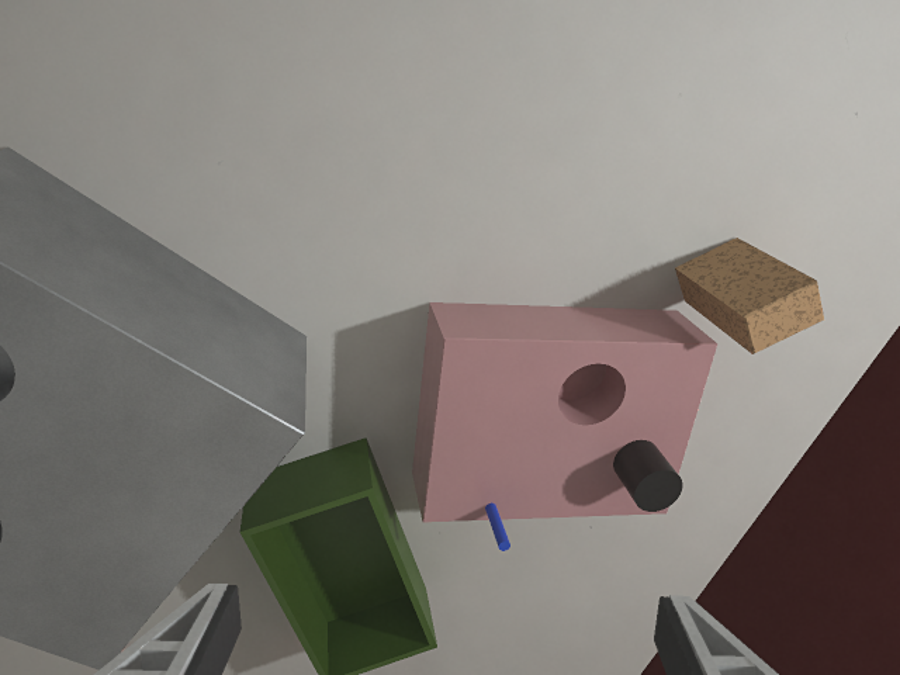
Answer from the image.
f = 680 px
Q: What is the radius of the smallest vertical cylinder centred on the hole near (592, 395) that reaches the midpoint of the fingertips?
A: 10.0cm.
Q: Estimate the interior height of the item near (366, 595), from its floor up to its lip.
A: 3.6cm.
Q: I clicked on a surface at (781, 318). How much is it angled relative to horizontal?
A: 0 degrees.
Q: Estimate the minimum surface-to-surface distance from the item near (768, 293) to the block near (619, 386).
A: 0.5cm.
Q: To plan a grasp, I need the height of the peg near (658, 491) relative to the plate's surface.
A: 2.3cm.
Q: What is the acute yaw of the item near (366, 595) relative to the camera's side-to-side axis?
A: 75 degrees.
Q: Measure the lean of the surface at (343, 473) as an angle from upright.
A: 0 degrees.
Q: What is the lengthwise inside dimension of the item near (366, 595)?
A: 10.0cm.
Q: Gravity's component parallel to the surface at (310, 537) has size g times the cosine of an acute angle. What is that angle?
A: 90 degrees.
